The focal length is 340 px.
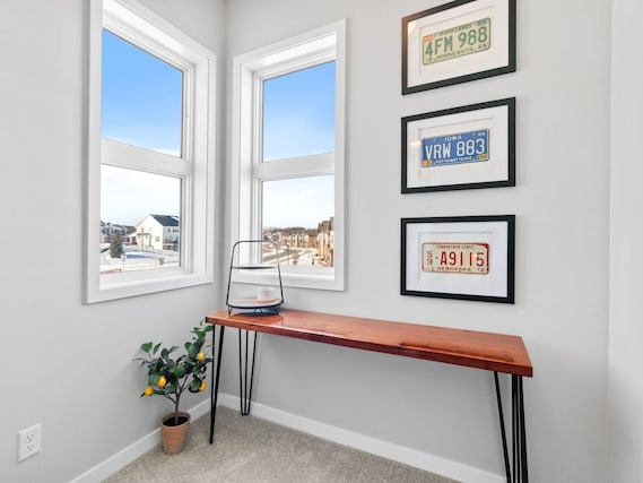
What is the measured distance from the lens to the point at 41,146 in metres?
1.31

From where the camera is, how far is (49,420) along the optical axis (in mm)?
1352

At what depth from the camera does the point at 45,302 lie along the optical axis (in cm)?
133

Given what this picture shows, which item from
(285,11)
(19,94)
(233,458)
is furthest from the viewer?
(285,11)

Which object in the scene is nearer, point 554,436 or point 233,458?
point 554,436

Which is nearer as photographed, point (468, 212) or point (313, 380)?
point (468, 212)

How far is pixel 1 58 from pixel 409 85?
1659 mm

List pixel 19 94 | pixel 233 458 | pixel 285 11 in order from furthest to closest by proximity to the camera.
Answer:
1. pixel 285 11
2. pixel 233 458
3. pixel 19 94

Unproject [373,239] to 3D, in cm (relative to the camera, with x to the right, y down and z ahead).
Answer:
(26, -1, 177)

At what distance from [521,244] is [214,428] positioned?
183 cm

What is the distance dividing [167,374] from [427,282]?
1368 millimetres

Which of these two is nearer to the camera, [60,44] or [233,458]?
[60,44]

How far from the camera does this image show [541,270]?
1440 mm

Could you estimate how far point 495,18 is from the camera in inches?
59.7

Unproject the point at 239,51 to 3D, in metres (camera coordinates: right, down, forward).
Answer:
(-0.53, -1.21, 2.17)

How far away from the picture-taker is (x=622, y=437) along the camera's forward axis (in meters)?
1.20

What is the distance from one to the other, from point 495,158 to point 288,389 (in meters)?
1.63

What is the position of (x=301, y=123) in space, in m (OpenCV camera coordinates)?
(-0.13, -0.74, 2.16)

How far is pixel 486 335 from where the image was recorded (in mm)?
1493

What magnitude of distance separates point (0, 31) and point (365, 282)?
179 centimetres

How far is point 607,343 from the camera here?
4.43 ft

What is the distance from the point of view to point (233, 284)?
2.22 m

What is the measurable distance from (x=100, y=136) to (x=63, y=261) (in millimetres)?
581
